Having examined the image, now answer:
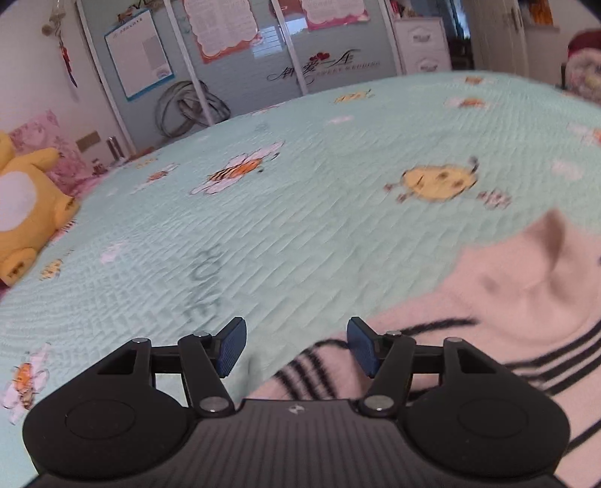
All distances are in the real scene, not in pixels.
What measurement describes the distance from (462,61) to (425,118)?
2861 mm

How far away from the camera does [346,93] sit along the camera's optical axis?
2.543 ft

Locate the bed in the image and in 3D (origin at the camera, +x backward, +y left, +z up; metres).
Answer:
[301, 210], at (-0.310, -0.006, 0.049)

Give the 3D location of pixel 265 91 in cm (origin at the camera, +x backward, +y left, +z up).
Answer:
(-165.0, 20.6, 110.5)

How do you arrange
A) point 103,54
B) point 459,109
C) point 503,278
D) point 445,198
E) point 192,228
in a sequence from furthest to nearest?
point 103,54
point 459,109
point 192,228
point 445,198
point 503,278

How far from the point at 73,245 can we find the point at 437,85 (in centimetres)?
108.7

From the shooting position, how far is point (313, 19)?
1311 mm

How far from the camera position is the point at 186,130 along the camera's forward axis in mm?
1765

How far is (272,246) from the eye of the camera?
0.274 m

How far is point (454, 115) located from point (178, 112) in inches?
72.26

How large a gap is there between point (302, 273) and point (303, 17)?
1867 mm

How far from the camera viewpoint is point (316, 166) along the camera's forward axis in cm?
39.0

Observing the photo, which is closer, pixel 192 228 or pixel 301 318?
pixel 301 318

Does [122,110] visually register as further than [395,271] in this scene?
Yes

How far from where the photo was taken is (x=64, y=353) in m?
0.238

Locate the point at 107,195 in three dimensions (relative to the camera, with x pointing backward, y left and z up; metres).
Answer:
(-0.735, 0.602, 0.191)

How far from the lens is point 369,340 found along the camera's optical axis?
0.104 metres

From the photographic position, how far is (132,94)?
59.94 inches
